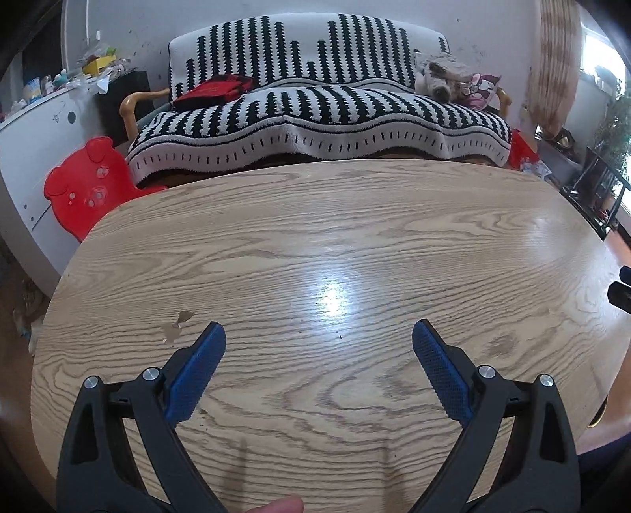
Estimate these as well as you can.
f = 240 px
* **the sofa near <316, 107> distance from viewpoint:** 27 inches.
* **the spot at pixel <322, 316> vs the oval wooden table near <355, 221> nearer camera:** The spot at pixel <322, 316>.
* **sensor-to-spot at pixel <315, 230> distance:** 11 inches.
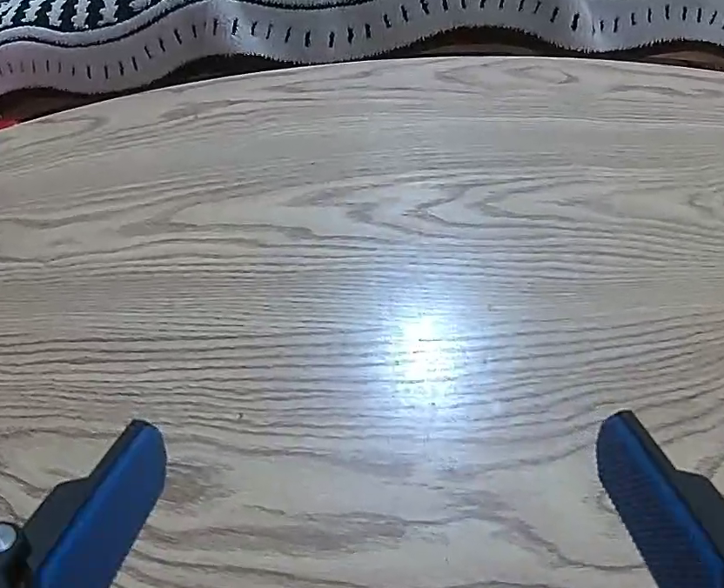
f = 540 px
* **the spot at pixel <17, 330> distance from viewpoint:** 11 inches.
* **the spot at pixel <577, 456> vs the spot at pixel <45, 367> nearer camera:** The spot at pixel <577, 456>.
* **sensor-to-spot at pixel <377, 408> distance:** 9 inches.
